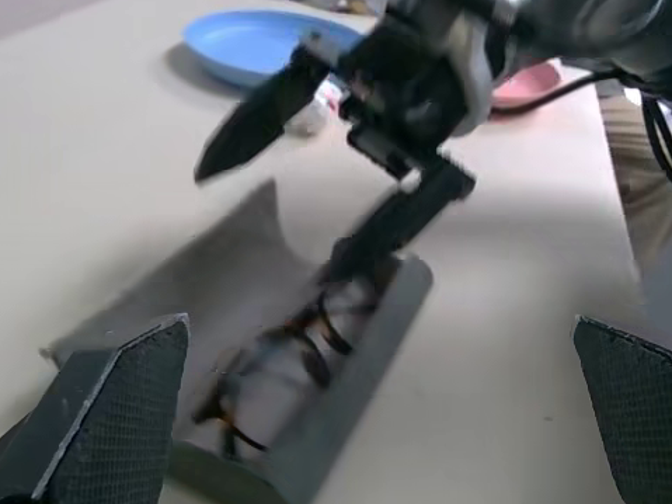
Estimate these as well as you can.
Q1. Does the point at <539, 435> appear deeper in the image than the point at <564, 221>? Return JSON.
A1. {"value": false}

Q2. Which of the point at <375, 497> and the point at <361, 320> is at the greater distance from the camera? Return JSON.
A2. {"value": "point at <361, 320>"}

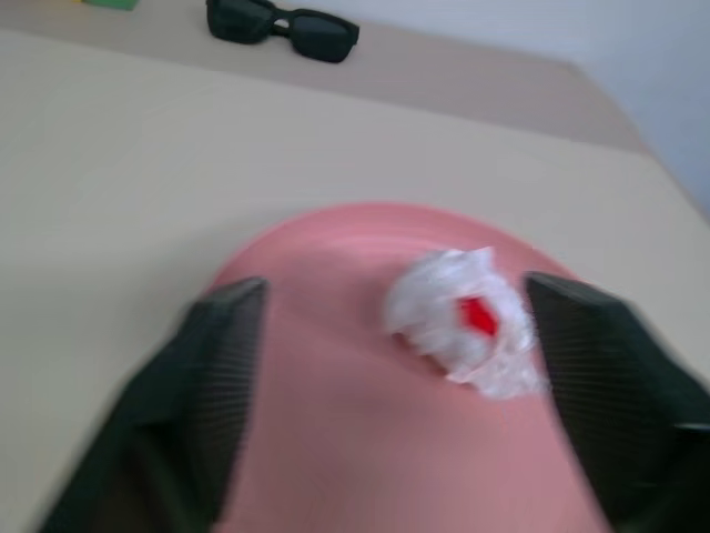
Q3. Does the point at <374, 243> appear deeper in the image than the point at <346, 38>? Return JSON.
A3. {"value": false}

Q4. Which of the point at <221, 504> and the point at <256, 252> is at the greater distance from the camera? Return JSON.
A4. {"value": "point at <256, 252>"}

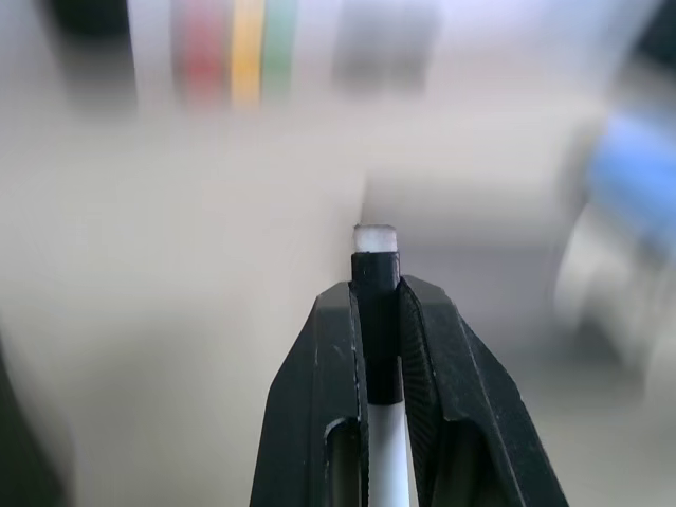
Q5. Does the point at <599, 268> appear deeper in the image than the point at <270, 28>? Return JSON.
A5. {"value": false}

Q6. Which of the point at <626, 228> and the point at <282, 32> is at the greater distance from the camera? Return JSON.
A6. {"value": "point at <282, 32>"}

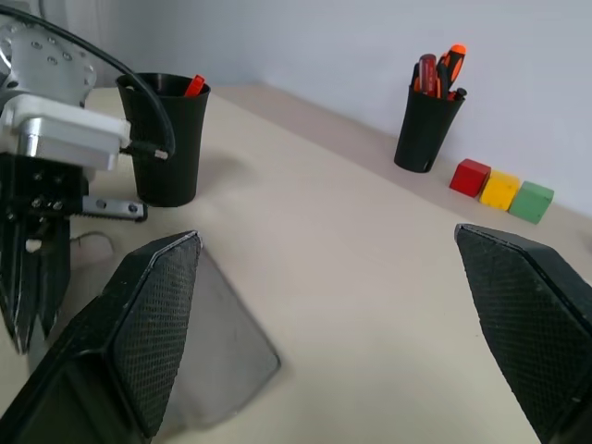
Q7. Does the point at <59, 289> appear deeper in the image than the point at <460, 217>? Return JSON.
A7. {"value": false}

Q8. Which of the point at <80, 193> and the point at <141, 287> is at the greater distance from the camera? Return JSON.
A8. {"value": "point at <80, 193>"}

